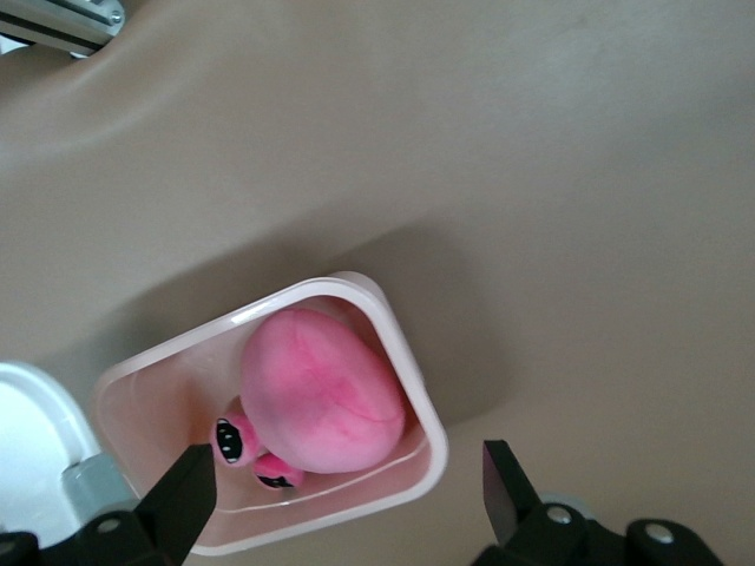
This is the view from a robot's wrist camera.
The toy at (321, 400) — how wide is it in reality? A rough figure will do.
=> 0.17 m.
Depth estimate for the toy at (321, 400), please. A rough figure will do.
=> 0.42 m.
